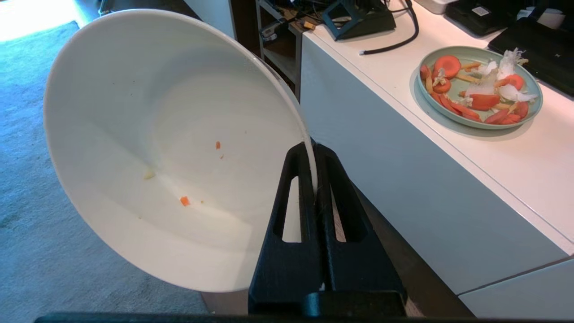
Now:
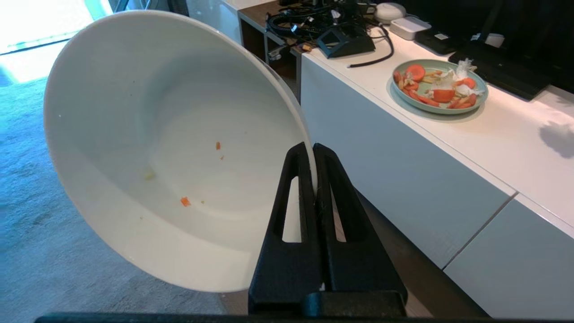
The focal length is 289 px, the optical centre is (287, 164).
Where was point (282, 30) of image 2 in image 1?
[278, 0]
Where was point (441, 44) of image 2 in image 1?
[480, 22]
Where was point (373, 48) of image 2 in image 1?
[393, 26]
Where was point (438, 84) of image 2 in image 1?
[477, 83]
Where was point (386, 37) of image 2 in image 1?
[409, 10]
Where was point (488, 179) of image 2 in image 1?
[540, 228]
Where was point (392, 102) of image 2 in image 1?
[414, 106]
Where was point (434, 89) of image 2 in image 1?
[472, 94]
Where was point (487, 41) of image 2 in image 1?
[540, 20]
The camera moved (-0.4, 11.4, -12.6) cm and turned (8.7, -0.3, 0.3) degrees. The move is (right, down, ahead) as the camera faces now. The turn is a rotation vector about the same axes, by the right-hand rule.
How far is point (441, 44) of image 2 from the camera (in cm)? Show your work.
Same point in image 1: (480, 22)
Lens distortion: small
Corrected for the turn = (480, 22) rotated by (-8.7, 0.3, -0.3) degrees = (470, 72)
Shift in x = 470 − 441 = 29 px
Pixels from centre = 470 − 287 = 183 px
Depth = (focal length × move right − pixels from centre × move ahead) ÷ shift = (289 × (-0.4) − 183 × (-12.6)) ÷ 29 = (-115.6 − (-2305.8)) ÷ 29 = 2190.2 ÷ 29 = 75.5 cm
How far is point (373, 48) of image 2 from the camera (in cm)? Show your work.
Same point in image 1: (393, 26)
Lens distortion: small
Corrected for the turn = (393, 26) rotated by (-8.7, 0.3, -0.3) degrees = (388, 76)
Shift in y = 76 − 48 = 28 px
Pixels from centre = 76 − 164 = -88 px
Depth = (focal length × move down − pixels from centre × move ahead) ÷ shift = (289 × 11.4 − (-88) × (-12.6)) ÷ 28 = (3294.6 − 1108.8) ÷ 28 = 2185.8 ÷ 28 = 78.1 cm
